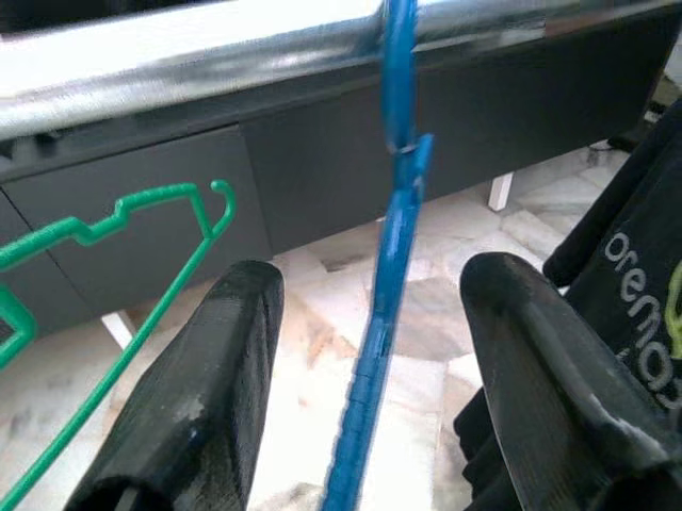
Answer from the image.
(1) How far off is the spot at pixel (428, 404) from the spot at pixel (291, 373) in centimetres? Reply in plain English.
Solution: It comes to 30.4 centimetres.
(2) What distance is the spot at pixel (296, 393) from the camera at in centimetres? Reply in plain English.
Solution: Around 93.0 centimetres.
(3) Figure out whether the spot at pixel (500, 260) or the spot at pixel (291, 373) is nearer the camera. Reply in plain English.
Solution: The spot at pixel (500, 260) sits closer.
(4) Quick one: depth of the spot at pixel (248, 343) in centimetres? Reply in plain English.
Solution: Roughly 6.7 centimetres from the viewpoint.
(5) What's the camera's distance to the spot at pixel (246, 349) in centimetres? Reply in plain English.
Solution: Estimated at 6.5 centimetres.
(6) Depth to the spot at pixel (432, 320), please. Give it in centimetres. Reply in plain English.
Solution: Somewhere near 103.7 centimetres.
